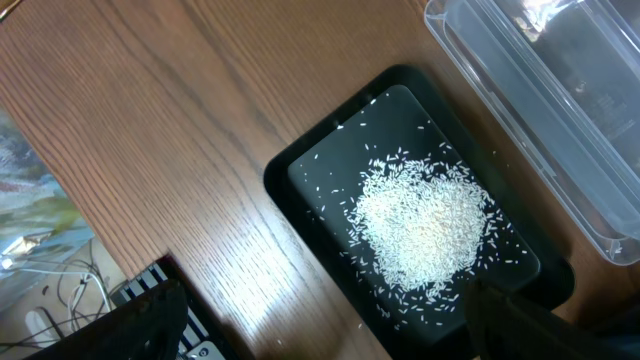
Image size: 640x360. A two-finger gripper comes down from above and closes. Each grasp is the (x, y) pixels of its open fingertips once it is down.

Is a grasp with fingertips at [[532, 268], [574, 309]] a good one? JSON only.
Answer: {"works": true}

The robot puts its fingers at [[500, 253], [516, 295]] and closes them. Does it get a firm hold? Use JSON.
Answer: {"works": false, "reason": "misses"}

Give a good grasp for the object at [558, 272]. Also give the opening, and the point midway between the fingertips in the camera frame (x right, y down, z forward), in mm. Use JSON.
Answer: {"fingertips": [[536, 275], [578, 285]], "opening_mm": 40, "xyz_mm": [239, 102, 326]}

